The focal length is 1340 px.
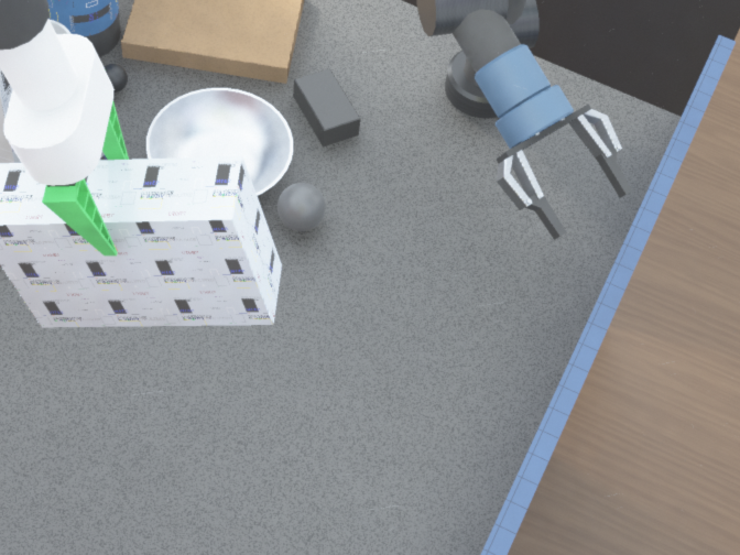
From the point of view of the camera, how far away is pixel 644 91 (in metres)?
2.014

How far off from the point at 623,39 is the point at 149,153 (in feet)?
2.710

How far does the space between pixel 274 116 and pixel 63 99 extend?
58.2cm

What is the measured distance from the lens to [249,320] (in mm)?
1128

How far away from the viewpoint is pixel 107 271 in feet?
3.544

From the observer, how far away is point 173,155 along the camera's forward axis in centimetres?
147.3

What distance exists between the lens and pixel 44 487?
1.262 meters

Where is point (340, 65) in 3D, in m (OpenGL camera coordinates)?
(-0.034, 0.250, -1.579)

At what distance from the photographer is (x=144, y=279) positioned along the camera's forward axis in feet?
3.562

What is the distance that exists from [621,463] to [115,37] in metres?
1.251

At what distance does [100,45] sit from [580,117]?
1.888 feet

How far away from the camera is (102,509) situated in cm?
125.5

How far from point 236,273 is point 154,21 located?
58.5cm

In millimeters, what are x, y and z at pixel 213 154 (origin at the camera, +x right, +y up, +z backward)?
(-174, 136, -1486)

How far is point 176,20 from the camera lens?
155.8cm

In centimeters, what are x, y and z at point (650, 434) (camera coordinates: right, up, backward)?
(50.2, -28.1, -239.6)

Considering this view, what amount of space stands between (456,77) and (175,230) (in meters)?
0.603

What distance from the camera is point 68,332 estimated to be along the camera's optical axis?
1.354 meters
